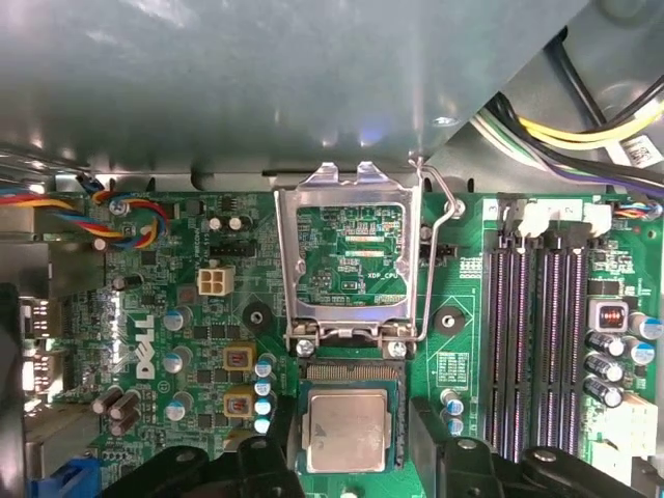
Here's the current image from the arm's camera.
Which is the more faraway one, the spot at pixel (198, 51) or the spot at pixel (70, 190)?
=> the spot at pixel (70, 190)
Depth to the spot at pixel (265, 144), please.
=> 11.5 centimeters
Not the pixel distance, the real one: how far is the spot at pixel (292, 416) from the spot at pixel (421, 382)?
=> 5.4 centimeters
Range to the spot at pixel (605, 213)?
=> 13.6 centimeters
Estimate, in the real 3D scene, the distance from the spot at pixel (605, 213) to the spot at pixel (265, 144).
=> 11.3 centimeters
